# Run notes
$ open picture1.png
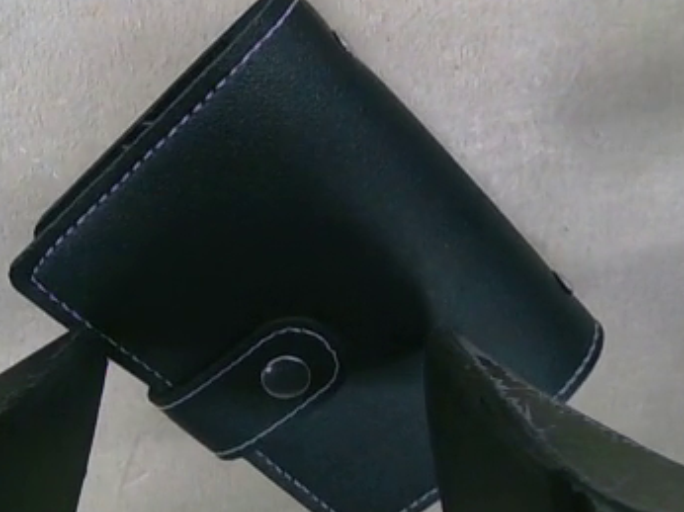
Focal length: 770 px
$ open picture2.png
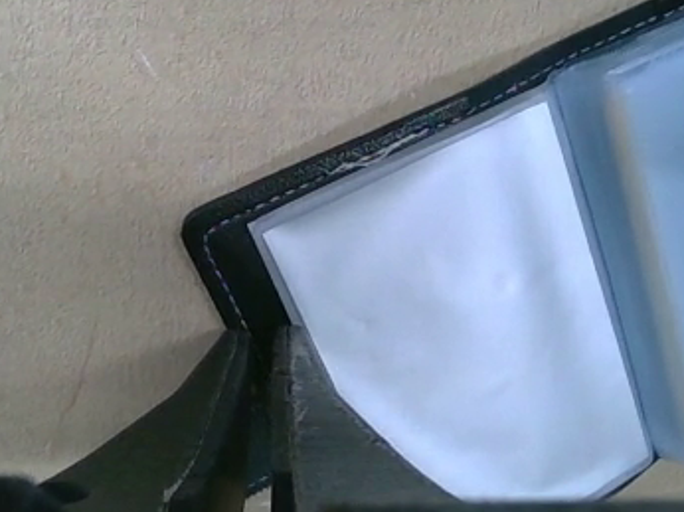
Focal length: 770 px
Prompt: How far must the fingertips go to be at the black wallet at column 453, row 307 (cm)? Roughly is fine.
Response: 4 centimetres

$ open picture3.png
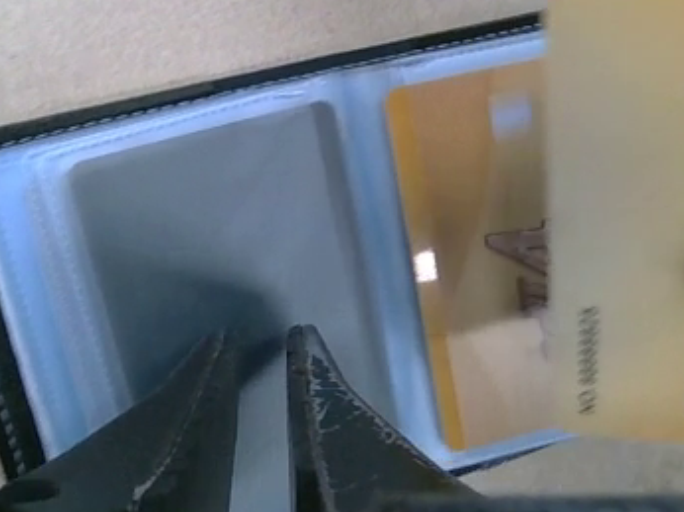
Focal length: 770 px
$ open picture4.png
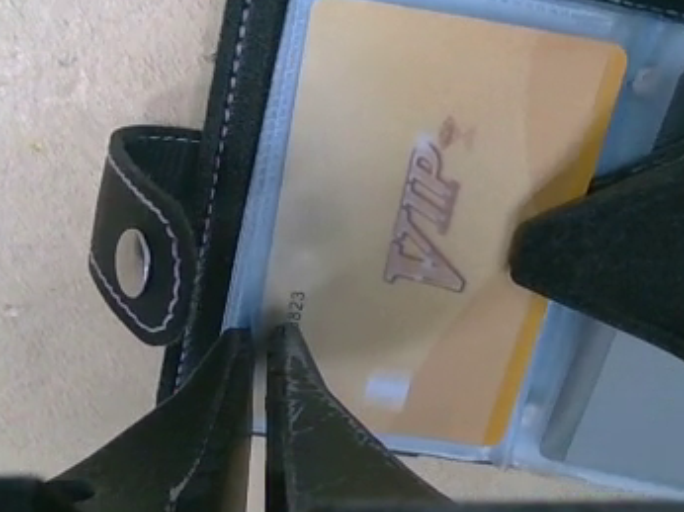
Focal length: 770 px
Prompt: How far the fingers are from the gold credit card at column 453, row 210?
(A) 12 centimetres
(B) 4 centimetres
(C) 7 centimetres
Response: (B)

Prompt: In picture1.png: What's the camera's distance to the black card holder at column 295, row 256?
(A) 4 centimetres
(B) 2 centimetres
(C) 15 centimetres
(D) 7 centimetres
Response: (C)

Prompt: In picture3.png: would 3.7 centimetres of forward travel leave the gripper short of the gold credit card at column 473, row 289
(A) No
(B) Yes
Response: (A)

